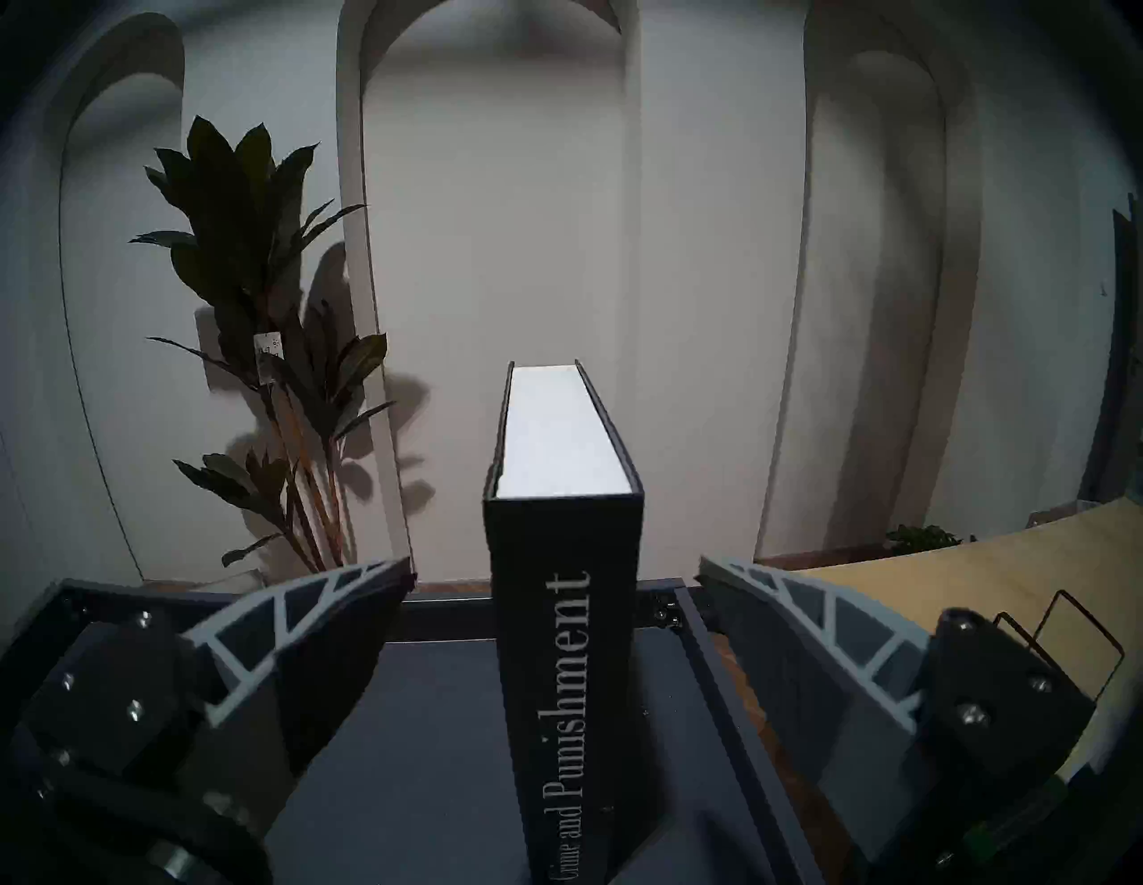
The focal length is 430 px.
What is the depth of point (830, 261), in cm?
141.7
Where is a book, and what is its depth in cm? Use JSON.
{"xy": [561, 490], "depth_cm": 10.6}
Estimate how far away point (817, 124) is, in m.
1.253
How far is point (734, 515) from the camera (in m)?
1.511
